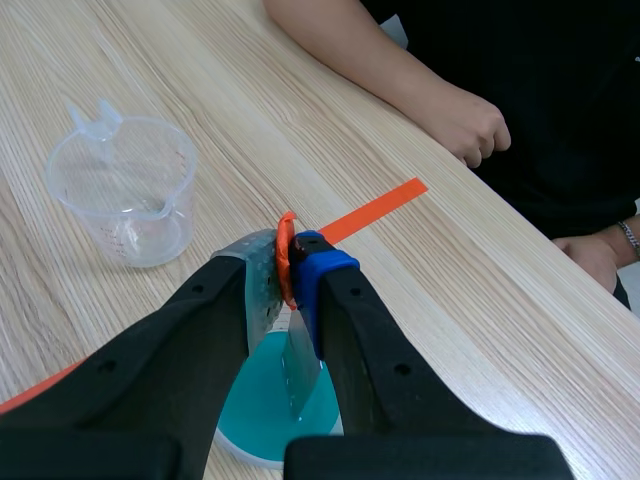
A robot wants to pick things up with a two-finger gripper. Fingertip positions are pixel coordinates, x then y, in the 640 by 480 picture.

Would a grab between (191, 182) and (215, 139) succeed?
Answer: No

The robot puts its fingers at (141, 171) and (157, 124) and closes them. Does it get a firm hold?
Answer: Yes

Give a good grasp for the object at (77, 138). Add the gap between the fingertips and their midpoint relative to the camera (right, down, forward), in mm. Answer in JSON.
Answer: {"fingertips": [[142, 208], [219, 226]], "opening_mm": 58, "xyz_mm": [-105, -15, 282]}

